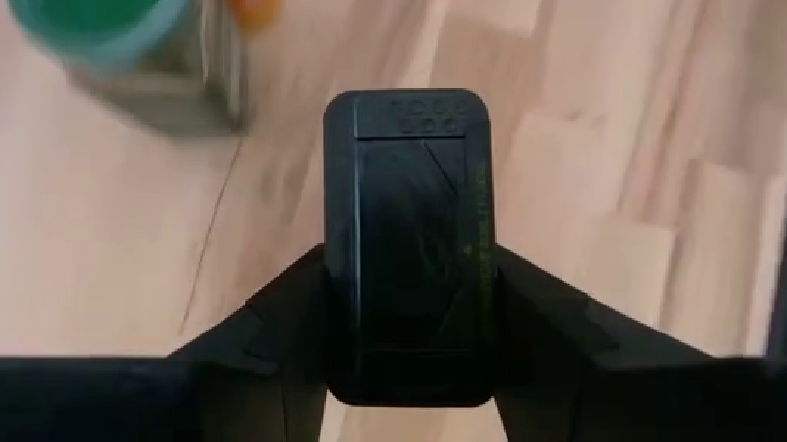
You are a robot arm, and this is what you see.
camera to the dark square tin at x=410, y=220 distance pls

8.5 centimetres

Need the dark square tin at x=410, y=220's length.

5.6 centimetres

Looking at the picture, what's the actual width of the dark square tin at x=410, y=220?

3.0 centimetres

